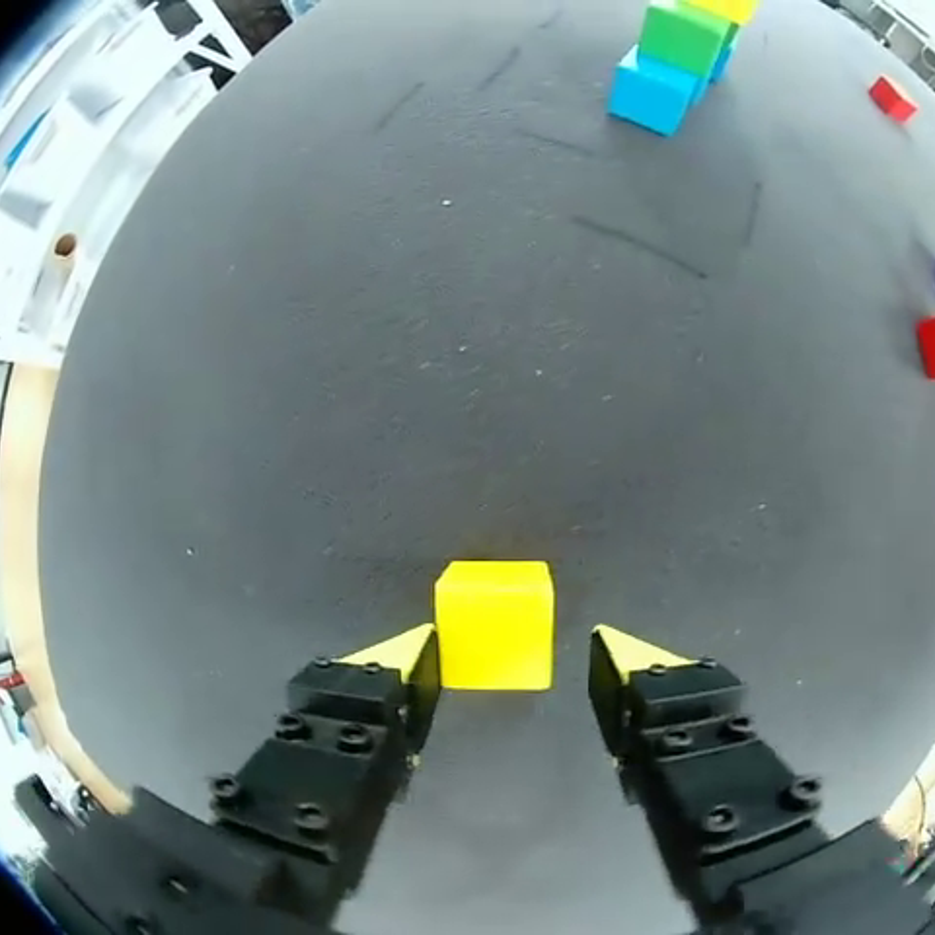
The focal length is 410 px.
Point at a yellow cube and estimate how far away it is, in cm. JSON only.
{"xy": [491, 604], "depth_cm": 9.9}
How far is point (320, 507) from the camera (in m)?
0.13
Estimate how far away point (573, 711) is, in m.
0.13
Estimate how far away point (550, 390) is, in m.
0.13
